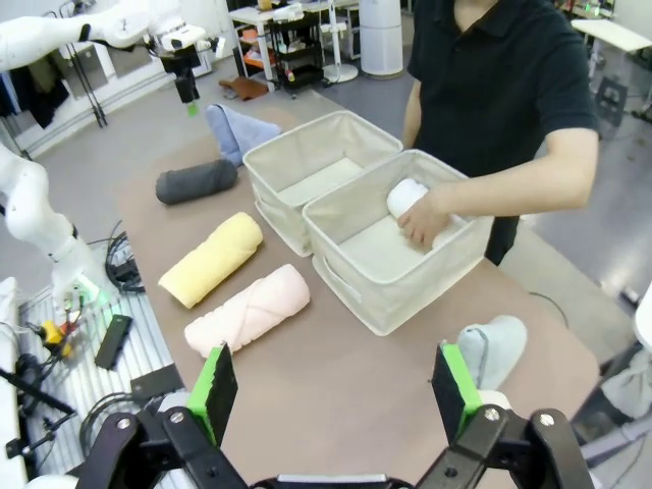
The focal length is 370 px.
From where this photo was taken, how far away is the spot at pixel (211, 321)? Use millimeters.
576 millimeters
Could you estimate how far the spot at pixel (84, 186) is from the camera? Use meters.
2.601 meters
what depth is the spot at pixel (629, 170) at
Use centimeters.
208.9 centimeters
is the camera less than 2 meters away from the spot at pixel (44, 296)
yes
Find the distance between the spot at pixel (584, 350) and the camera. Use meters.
0.533 meters
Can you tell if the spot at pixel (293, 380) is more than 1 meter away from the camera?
no
